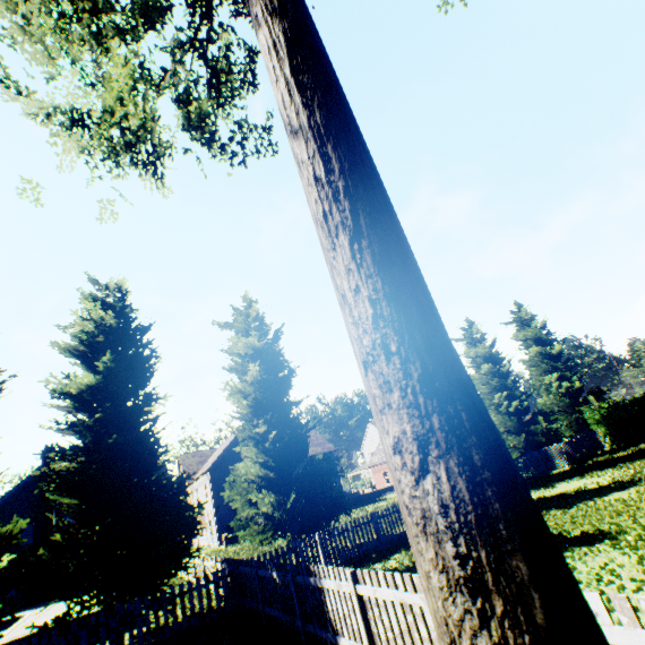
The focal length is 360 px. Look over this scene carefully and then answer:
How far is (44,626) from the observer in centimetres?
904

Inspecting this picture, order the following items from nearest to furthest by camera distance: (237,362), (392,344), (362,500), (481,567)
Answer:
(481,567) → (392,344) → (237,362) → (362,500)

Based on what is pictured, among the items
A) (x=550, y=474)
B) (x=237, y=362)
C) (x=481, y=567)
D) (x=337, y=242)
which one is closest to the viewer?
(x=481, y=567)

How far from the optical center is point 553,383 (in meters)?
28.8

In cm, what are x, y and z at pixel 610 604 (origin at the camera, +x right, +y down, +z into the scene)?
(430, 423, 543)

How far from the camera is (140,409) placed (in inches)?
477

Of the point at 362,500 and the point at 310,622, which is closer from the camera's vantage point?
the point at 310,622

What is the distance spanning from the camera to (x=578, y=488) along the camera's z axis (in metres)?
14.5

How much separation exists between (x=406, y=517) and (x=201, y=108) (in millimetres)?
8011

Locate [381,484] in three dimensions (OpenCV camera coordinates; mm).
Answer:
(7174, 19807, 43713)

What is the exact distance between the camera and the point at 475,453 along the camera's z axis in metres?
1.71

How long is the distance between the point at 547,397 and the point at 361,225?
32427 millimetres

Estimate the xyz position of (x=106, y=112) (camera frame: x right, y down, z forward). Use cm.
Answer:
(-403, -391, 675)

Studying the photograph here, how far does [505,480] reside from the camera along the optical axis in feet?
5.59

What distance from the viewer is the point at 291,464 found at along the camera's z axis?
15865 mm

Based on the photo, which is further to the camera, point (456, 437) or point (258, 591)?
point (258, 591)

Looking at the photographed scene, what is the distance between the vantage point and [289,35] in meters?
2.87

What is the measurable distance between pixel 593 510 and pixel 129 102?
16.2m

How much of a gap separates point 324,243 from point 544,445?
26.3 meters

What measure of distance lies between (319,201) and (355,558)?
44.1 feet

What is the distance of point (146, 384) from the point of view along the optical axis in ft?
43.8

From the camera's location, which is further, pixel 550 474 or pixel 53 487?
pixel 550 474

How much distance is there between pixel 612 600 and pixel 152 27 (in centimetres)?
1256
